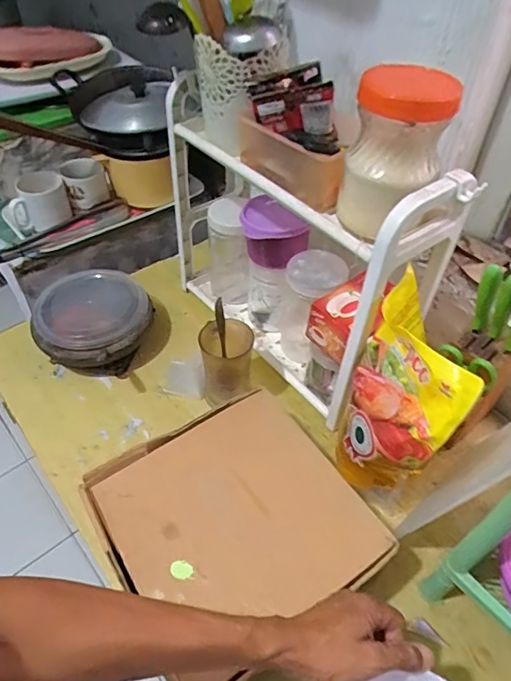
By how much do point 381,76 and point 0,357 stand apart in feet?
2.275

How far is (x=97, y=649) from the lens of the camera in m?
0.321

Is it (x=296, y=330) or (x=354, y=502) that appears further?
(x=296, y=330)

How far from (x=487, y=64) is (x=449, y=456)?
52.3 centimetres

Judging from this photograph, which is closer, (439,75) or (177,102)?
(439,75)

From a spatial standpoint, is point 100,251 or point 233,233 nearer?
point 233,233

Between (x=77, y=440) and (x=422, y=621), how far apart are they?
0.506 m

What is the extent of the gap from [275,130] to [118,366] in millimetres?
435

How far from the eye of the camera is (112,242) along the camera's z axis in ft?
3.251

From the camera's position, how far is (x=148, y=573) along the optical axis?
51.6cm

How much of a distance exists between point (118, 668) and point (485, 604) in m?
0.372

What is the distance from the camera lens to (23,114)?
3.199 ft

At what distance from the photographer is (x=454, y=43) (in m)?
0.609

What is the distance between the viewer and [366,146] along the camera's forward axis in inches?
19.63

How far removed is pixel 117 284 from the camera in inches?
32.68

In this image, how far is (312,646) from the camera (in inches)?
14.96

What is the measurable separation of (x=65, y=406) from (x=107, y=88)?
699mm

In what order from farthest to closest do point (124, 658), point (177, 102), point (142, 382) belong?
point (142, 382) > point (177, 102) > point (124, 658)

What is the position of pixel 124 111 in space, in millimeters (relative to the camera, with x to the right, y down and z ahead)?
(-240, -419, 900)

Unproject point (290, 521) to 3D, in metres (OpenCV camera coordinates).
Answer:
(0.039, 0.205, 0.556)

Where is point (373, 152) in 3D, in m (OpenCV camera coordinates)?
(0.120, -0.190, 0.496)

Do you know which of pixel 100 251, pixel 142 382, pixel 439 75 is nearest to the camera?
pixel 439 75

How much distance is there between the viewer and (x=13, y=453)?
154.4 centimetres
